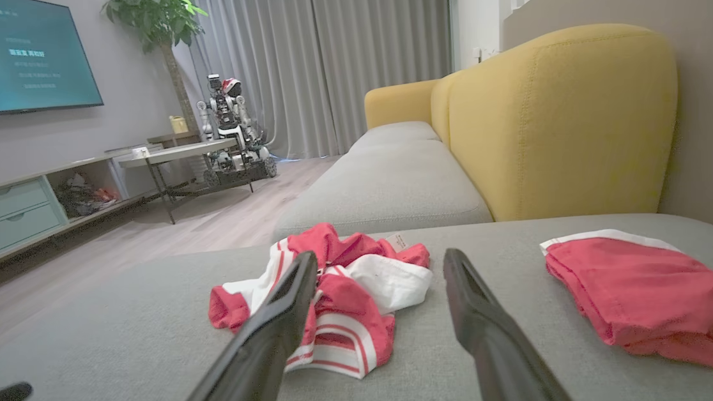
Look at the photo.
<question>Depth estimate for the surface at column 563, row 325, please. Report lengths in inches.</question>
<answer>Looking through the camera, the surface at column 563, row 325 is about 11.0 in away.</answer>
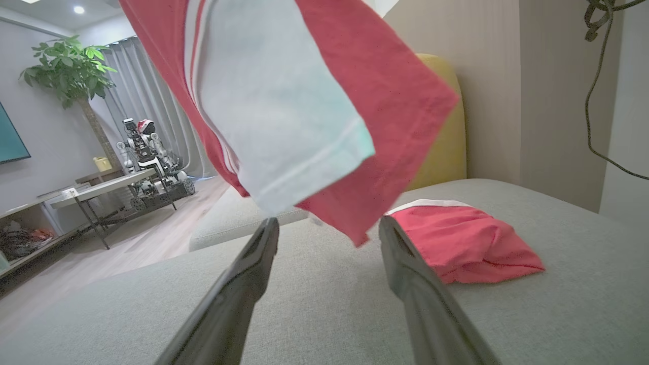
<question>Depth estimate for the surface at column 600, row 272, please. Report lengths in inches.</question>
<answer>Looking through the camera, the surface at column 600, row 272 is about 10.1 in away.</answer>
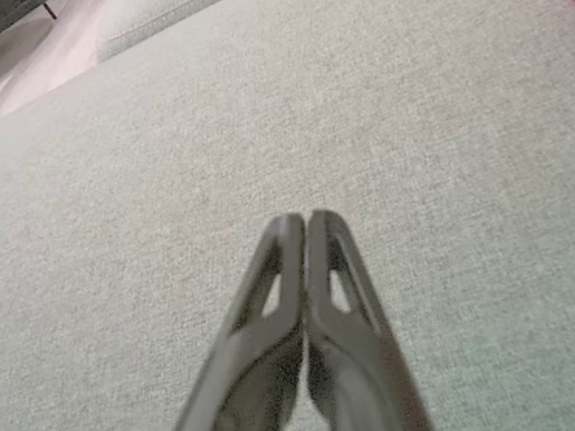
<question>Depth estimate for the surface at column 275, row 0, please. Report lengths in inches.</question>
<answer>Looking through the camera, the surface at column 275, row 0 is about 16.9 in away.</answer>
